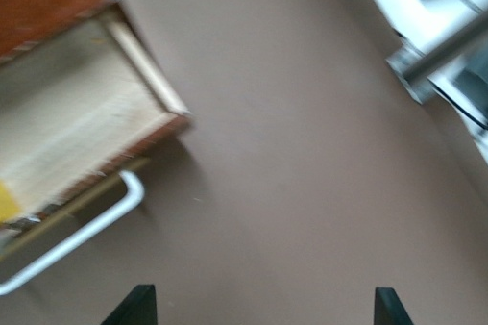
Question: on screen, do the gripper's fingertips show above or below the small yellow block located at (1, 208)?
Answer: below

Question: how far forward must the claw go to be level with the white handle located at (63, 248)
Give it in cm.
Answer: 18.3 centimeters

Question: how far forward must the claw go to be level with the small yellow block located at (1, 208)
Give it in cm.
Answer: 17.5 centimeters

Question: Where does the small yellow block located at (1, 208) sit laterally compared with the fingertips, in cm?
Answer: 25.4 centimeters to the left

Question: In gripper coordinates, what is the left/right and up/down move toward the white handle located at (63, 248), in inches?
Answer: 8.1 inches to the left, 1.7 inches down

